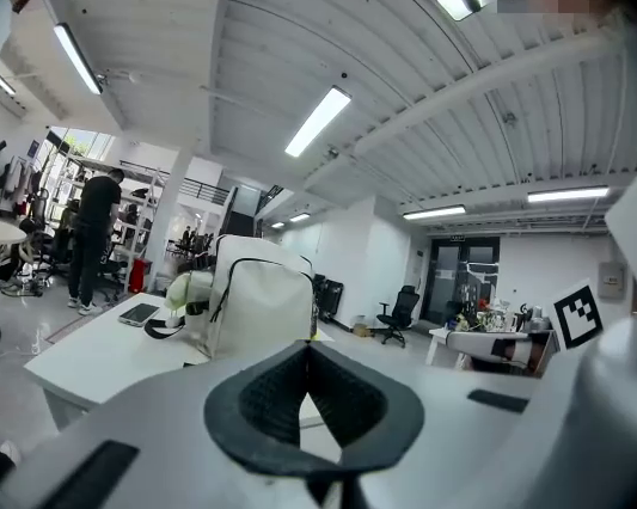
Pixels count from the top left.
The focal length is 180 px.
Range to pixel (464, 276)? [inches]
Pixel (464, 276) sits about 156.8 in away.

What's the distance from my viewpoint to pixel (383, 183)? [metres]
Around 3.157 m.

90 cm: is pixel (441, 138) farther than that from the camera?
yep

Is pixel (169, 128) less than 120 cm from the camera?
nope

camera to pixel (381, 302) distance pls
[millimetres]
Looks like 3667 mm.

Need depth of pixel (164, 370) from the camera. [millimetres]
Roughly 241 mm.

